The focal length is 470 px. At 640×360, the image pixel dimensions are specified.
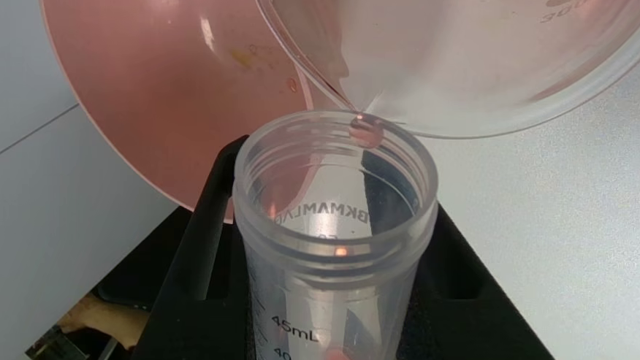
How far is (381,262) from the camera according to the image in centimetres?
7.7

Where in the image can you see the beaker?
[468, 36]

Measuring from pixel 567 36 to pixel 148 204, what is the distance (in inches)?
23.66

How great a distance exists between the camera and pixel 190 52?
0.258 metres

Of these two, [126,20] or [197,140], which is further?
[197,140]

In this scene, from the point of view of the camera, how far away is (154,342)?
6.9 centimetres

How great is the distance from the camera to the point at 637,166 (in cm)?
20.2

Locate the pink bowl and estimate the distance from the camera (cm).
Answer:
(155, 66), 25.4 cm

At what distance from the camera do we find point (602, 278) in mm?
244

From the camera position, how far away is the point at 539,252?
25.2cm

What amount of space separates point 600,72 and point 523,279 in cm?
20.9

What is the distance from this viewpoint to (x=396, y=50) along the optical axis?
0.728ft

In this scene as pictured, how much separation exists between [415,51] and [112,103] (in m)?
0.158

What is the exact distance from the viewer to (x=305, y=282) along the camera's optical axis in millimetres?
79

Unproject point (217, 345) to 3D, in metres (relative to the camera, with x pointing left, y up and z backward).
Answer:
(0.015, -0.025, -0.069)

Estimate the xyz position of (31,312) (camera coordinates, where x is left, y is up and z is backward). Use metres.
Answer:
(0.348, -0.160, -0.538)

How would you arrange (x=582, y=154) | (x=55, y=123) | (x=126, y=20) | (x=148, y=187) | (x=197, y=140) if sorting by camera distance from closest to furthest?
1. (x=582, y=154)
2. (x=126, y=20)
3. (x=197, y=140)
4. (x=55, y=123)
5. (x=148, y=187)

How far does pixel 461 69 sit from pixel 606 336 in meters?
0.168

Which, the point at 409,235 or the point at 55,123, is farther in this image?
the point at 55,123
